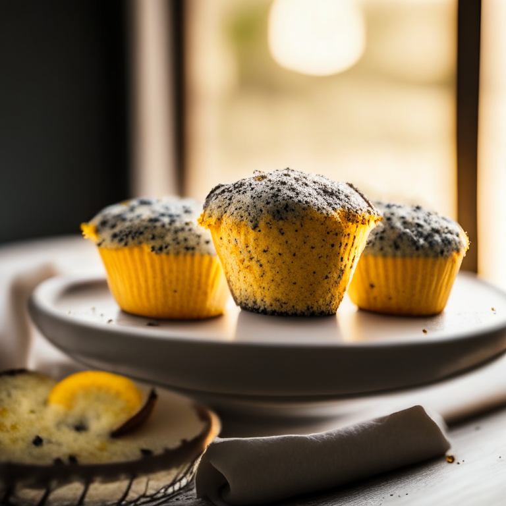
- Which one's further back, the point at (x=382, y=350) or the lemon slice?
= lemon slice
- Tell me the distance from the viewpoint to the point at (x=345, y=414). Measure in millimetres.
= 422
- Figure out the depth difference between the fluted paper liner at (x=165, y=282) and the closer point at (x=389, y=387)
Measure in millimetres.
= 84
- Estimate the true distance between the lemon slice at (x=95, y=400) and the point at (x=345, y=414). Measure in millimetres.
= 123
